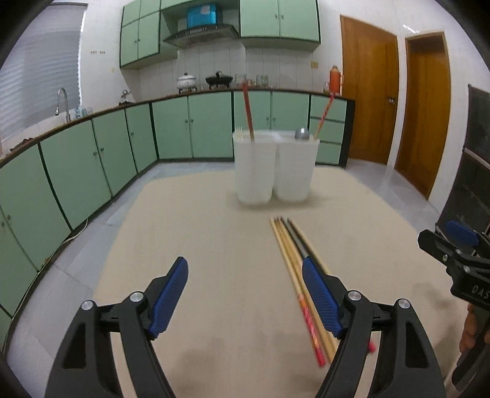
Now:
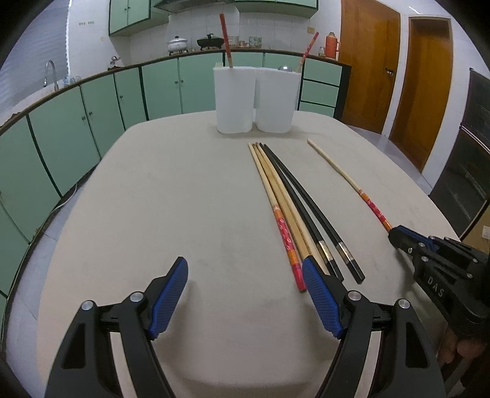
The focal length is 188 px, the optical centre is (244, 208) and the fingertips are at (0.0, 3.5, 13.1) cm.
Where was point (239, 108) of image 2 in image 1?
[259, 179]
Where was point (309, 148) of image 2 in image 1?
[327, 220]
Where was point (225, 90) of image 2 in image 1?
[247, 162]
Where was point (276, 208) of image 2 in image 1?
[300, 298]
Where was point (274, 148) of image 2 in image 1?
[295, 222]
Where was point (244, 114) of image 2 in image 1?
[264, 185]
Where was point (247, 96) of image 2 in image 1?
[268, 168]
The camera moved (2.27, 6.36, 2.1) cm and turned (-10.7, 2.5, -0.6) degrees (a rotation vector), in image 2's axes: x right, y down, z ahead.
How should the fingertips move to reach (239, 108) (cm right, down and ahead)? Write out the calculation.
Match in image 1: (259, 179)
Lens distortion: too large to triangulate
Depth ≈ 29.0 cm
Right of the camera ≈ -1.0 cm
Down from the camera ≈ -17.2 cm
Offset = (right, down, depth) − fingertips = (-1.0, -17.2, 29.0) − (0.0, 3.5, 13.1) = (-1.0, -20.7, 15.9) cm
Is that point where the fingertips would close? no
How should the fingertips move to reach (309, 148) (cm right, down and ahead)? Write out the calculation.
Match in image 1: (327, 220)
Lens distortion: too large to triangulate
Depth ≈ 29.1 cm
Right of the camera ≈ 10.8 cm
Down from the camera ≈ -10.0 cm
Offset = (right, down, depth) − fingertips = (10.8, -10.0, 29.1) − (0.0, 3.5, 13.1) = (10.8, -13.5, 16.0) cm
Is that point where the fingertips would close? no
